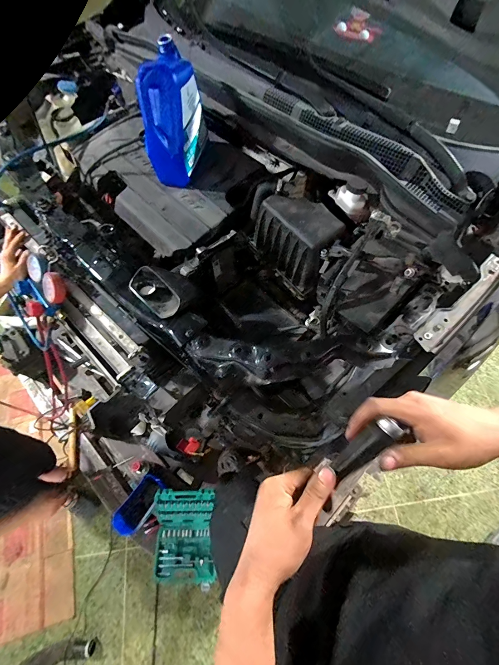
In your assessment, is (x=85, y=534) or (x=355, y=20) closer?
(x=355, y=20)

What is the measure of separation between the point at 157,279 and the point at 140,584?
1598mm

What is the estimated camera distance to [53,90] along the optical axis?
1.04 meters

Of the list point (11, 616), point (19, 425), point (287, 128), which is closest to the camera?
point (287, 128)

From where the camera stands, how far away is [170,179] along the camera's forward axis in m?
0.84

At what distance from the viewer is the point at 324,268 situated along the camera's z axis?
0.70m

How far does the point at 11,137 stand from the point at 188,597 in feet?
6.59

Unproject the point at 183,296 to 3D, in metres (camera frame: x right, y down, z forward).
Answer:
(-0.148, -0.080, 0.672)

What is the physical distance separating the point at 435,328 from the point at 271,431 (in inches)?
17.61

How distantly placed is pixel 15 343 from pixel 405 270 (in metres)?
1.55

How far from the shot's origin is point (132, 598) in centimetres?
144.7

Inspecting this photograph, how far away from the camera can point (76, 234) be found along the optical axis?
74.2 cm

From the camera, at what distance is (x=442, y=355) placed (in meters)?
1.87

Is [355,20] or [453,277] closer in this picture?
[453,277]

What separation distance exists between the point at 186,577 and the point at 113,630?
2.193 ft

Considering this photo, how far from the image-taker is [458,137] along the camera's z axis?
70.3 cm

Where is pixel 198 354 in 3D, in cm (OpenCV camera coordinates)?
(-10.7, 4.5, 62.3)

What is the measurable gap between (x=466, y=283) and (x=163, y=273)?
2.202 feet

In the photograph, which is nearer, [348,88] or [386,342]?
[386,342]

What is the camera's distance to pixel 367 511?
1664 millimetres

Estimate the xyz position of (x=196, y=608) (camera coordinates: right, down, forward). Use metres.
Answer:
(-0.256, 1.337, 1.452)

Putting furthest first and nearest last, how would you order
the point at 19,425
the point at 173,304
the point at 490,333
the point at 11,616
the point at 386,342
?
the point at 490,333 > the point at 19,425 > the point at 11,616 > the point at 173,304 > the point at 386,342

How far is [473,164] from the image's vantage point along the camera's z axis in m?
0.69
